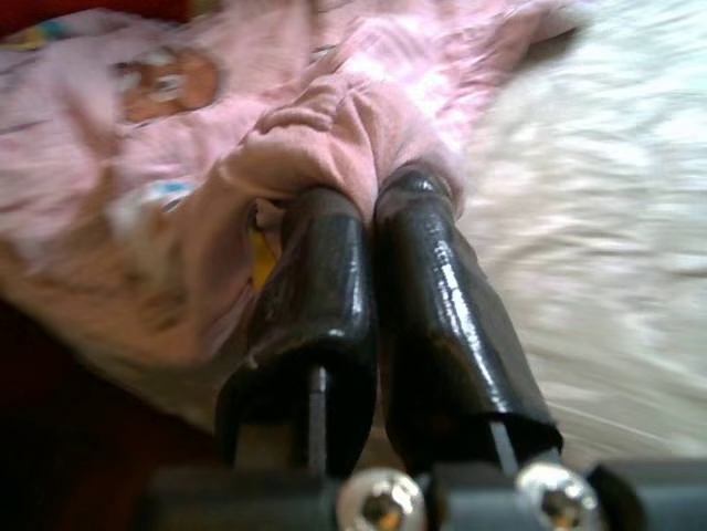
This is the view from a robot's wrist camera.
How far away does the surface at (381,144) sit from the point where this was shot?
Answer: About 91 millimeters
What's the range from the camera to the surface at (580,229)?
Answer: About 455 millimeters
Depth estimate for the surface at (662,448), please.
Answer: About 326 millimeters
How do the surface at (637,72) and the surface at (492,177) compare, which is closer to the camera?
Answer: The surface at (492,177)
Is the surface at (18,114) more in the foreground than the surface at (440,461)?
Answer: No
